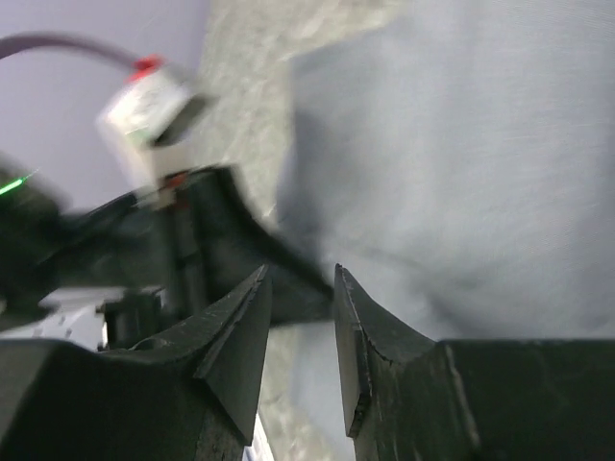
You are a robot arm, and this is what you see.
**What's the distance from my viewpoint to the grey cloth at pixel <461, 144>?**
Around 18.2 centimeters

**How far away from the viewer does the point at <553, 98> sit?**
Around 14.9 centimeters

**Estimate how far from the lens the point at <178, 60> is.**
Around 58.1 centimeters

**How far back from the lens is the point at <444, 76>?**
Around 19.3 centimeters

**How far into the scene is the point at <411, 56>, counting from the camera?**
Around 21.2 centimeters

